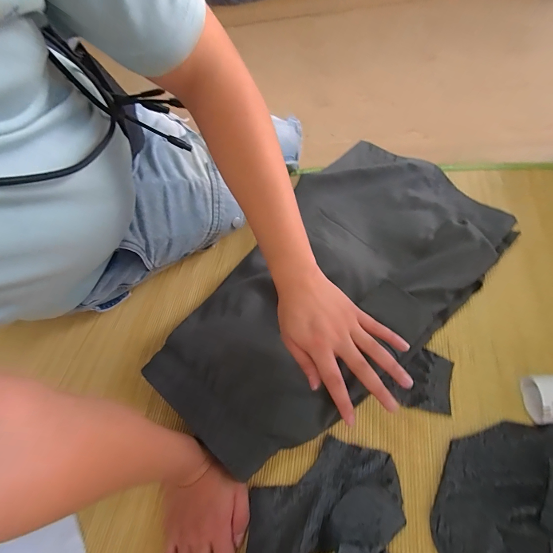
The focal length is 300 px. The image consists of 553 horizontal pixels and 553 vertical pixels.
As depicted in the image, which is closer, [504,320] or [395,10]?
[504,320]

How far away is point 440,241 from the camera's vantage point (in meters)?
0.440

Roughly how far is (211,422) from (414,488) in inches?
9.58

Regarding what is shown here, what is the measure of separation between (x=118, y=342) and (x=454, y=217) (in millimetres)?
560

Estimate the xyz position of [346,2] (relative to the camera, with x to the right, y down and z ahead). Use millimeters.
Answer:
(335, -1304, 1436)

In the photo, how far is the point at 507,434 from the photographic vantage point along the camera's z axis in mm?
345

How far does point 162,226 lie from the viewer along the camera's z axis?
0.444 meters

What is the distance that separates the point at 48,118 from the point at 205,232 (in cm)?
24.9

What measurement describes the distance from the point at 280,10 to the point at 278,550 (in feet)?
6.478

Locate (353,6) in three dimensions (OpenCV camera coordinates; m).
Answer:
(0.368, -1.296, 1.448)

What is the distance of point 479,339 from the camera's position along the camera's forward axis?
404mm

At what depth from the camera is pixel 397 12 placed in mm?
1390

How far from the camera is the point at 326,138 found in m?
1.089

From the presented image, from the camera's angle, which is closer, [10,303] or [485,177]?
[10,303]

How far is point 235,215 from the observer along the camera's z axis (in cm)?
48.6

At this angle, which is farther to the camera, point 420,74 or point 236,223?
point 420,74

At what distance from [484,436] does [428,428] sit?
0.199ft

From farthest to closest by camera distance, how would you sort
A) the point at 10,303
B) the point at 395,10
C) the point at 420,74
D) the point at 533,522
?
the point at 395,10 → the point at 420,74 → the point at 533,522 → the point at 10,303

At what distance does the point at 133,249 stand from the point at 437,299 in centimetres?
41.9

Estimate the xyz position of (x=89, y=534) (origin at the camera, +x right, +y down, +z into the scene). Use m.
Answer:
(-0.228, 0.315, 0.368)

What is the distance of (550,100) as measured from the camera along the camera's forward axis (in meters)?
0.985

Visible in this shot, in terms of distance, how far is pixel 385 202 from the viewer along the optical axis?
1.619 ft

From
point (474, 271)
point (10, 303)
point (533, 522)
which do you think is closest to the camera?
point (10, 303)
